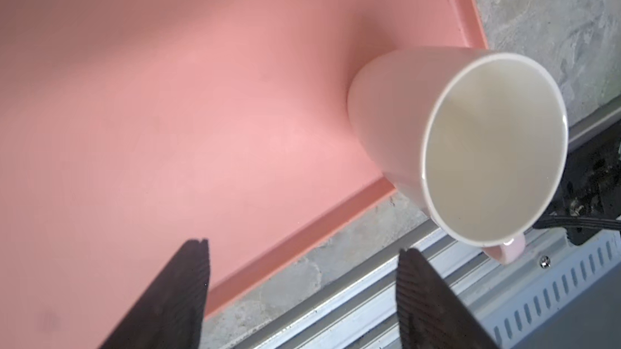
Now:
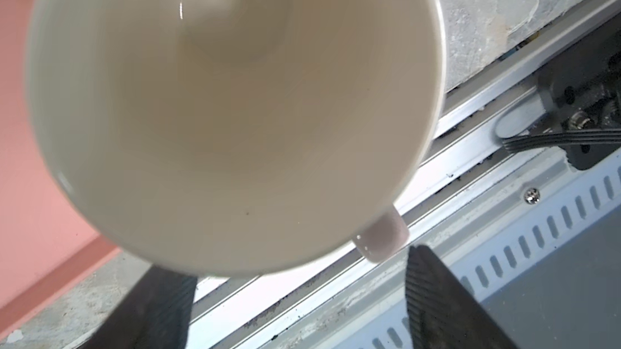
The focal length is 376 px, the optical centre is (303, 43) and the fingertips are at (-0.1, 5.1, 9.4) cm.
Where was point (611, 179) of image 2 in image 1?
[593, 257]
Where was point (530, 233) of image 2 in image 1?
[541, 294]
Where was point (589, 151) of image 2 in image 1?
[581, 232]
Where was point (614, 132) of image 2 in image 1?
[596, 221]
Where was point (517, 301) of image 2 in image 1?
out of view
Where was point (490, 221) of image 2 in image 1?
[516, 280]
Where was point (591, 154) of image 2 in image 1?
[582, 234]
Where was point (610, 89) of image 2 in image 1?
[594, 186]
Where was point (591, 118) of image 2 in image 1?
[583, 206]
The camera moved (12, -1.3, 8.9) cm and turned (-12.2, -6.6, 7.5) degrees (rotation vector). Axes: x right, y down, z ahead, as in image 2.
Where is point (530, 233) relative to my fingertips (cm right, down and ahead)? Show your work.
Match in image 1: (541, 294)
Lens distortion: small
Without the rotation = (541, 294) rotated by (12.2, 6.6, -7.5) degrees = (603, 173)
Disparity in x = 603 - 530 = 73 px
Pixels from centre = 603 - 303 = 300 px
Depth = (focal length × move right - pixels from centre × move ahead) / disparity = (376 × 12 - 300 × 8.9) / 73 = (4512 - 2670) / 73 = 1842 / 73 = 25.2 cm
Right of the camera ≈ 15.4 cm
Down from the camera ≈ 11.9 cm
From the fingertips = (right, down, depth) - fingertips = (15.4, 11.9, 25.2) - (-0.1, 5.1, 9.4) = (15.5, 6.8, 15.8) cm
If I closed now, would that point be between the fingertips? no
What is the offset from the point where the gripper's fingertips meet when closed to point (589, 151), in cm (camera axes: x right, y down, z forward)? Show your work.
Match in image 1: (581, 232)
Lens distortion: small
Without the rotation = (581, 232) rotated by (12.2, 6.6, -7.5) degrees = (649, 113)
Disparity in x = 649 - 589 = 60 px
Pixels from centre = 649 - 303 = 346 px
Depth = (focal length × move right - pixels from centre × move ahead) / disparity = (376 × 12 - 346 × 8.9) / 60 = (4512 - 3079.4) / 60 = 1432.6 / 60 = 23.9 cm
Right of the camera ≈ 18.4 cm
Down from the camera ≈ 6.4 cm
From the fingertips = (right, down, depth) - fingertips = (18.4, 6.4, 23.9) - (-0.1, 5.1, 9.4) = (18.5, 1.3, 14.5) cm
If I closed now, would that point be between the fingertips? no
